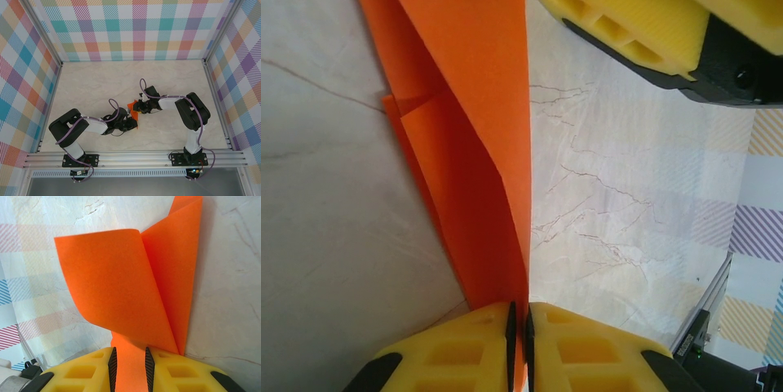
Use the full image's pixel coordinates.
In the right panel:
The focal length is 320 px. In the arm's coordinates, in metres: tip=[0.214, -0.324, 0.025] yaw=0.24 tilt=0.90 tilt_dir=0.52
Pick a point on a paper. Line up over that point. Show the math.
Paper: at (477, 156)
Where the gripper would land: (498, 308)
Gap right in the image ≈ -0.009 m
Gap up in the image ≈ 0.047 m
Image right, in the arm's axes = (cos(yaw), sin(yaw)) = (cos(0.24), sin(0.24)) = (0.971, 0.238)
Image up, in the arm's axes = (-sin(yaw), cos(yaw)) = (-0.238, 0.971)
Move = gap right * image right + gap up * image up = -0.009 * (0.971, 0.238) + 0.047 * (-0.238, 0.971) = (-0.020, 0.043) m
Target = tip + move = (0.214, -0.324) + (-0.020, 0.043) = (0.194, -0.281) m
Distance to move = sqrt((-0.020)^2 + 0.043^2) = 0.047 m
Lined up already (within 0.02 m)? 0.047 >= 0.02, so no
